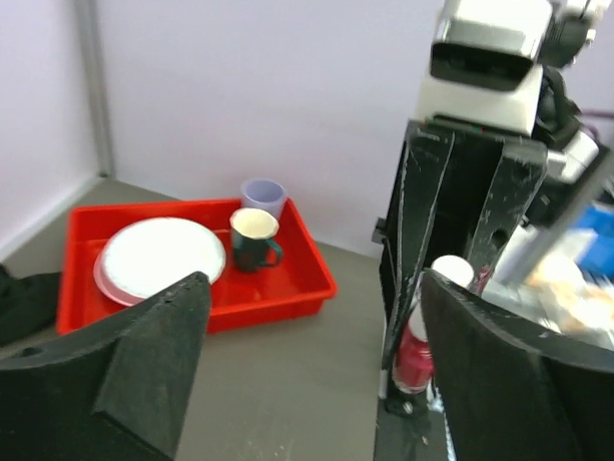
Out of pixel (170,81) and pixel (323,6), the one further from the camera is pixel (170,81).
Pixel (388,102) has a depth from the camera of 732mm.
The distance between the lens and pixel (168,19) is 734mm.
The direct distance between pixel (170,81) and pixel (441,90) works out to 740mm.
